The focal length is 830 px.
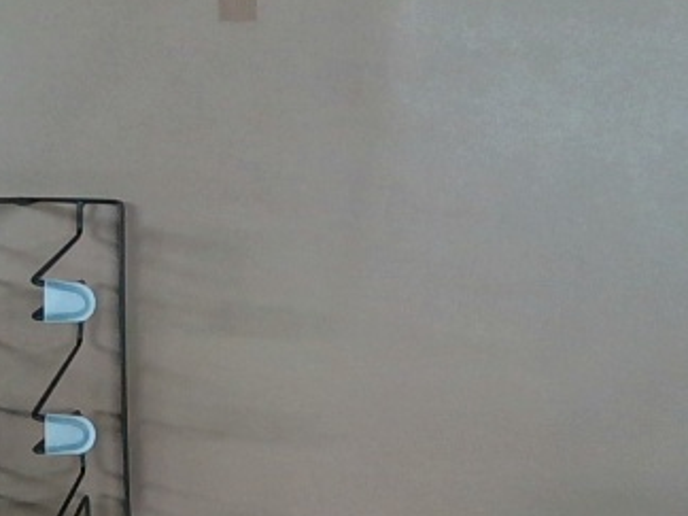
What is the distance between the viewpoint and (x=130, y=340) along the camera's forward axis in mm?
536

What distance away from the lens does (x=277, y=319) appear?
54.6 centimetres

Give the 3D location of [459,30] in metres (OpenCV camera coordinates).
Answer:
(0.070, -0.139, 0.544)

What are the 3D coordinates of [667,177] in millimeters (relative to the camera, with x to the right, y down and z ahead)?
(205, -49, 567)

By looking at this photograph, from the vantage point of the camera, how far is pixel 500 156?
0.554 metres

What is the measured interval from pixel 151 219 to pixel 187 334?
0.079 meters

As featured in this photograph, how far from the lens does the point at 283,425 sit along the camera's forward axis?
1.812 ft

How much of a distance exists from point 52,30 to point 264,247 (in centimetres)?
19.1

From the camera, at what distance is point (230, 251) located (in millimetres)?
539

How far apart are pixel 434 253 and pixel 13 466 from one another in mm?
320

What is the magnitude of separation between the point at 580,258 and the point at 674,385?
11.1 cm

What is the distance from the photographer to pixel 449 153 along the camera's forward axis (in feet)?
1.805

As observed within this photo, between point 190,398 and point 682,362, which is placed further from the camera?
point 682,362

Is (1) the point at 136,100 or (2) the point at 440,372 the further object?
(2) the point at 440,372

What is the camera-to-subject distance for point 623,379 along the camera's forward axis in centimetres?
57.6

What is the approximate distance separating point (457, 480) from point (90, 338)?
0.270 metres

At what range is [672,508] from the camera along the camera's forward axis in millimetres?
587

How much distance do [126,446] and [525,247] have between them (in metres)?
0.297

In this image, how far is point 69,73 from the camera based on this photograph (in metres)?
0.519

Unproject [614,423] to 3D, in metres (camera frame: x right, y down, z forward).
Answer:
(0.183, 0.114, 0.577)

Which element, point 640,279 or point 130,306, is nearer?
point 130,306
